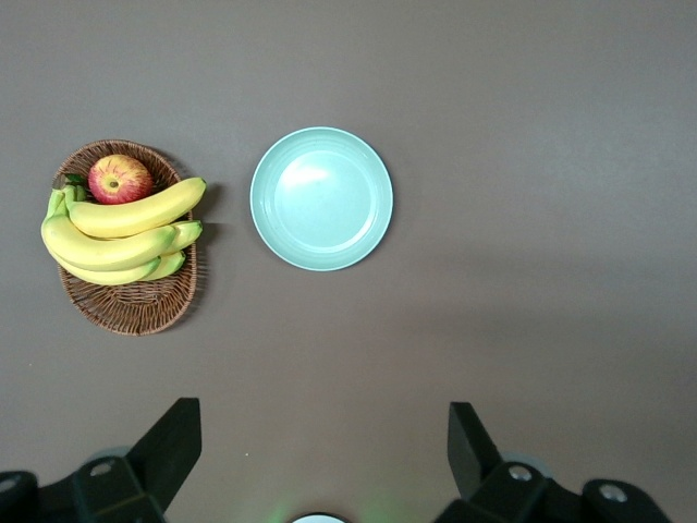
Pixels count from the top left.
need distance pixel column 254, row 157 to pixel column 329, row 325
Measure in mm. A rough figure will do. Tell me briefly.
Close to 269 millimeters.
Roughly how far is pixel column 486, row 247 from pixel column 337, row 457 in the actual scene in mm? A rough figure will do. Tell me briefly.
Somewhere around 406 millimeters.
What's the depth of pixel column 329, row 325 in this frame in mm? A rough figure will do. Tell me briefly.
Approximately 641 millimeters.
